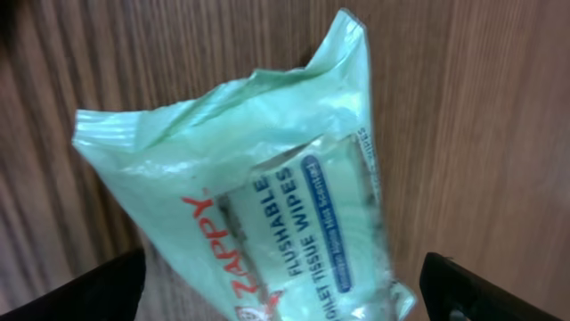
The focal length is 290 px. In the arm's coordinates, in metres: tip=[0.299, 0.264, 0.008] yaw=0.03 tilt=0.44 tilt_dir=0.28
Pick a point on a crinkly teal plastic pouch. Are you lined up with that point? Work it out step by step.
Crinkly teal plastic pouch: at (236, 169)
Where the gripper would land: (258, 231)
Gap right in the image ≈ -0.014 m
Gap up in the image ≈ 0.035 m
Image right, in the arm's axes = (cos(yaw), sin(yaw)) = (cos(0.03), sin(0.03)) = (1.000, 0.030)
Image up, in the arm's axes = (-sin(yaw), cos(yaw)) = (-0.030, 1.000)
Move = gap right × image right + gap up × image up = -0.014 × (1.000, 0.030) + 0.035 × (-0.030, 1.000) = (-0.015, 0.035) m
Goal = tip + move = (0.299, 0.264) + (-0.015, 0.035) = (0.284, 0.299) m
Distance to move = √((-0.015)² + 0.035²) = 0.038 m
Lined up (within 0.02 m)? 0.038 ≥ 0.02, so no
